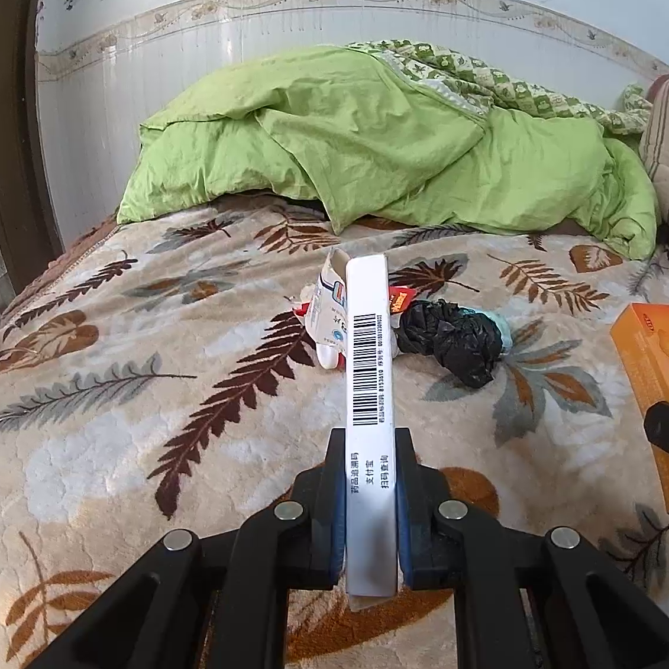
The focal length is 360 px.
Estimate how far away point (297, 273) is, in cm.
38.7
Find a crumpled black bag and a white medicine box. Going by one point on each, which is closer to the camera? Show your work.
Crumpled black bag: at (452, 339), depth ≈ 25.3 cm
White medicine box: at (368, 365), depth ≈ 11.0 cm
Compare the depths: 11.0 < 25.3
Closer: white medicine box
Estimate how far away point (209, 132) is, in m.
0.50
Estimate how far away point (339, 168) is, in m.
0.49
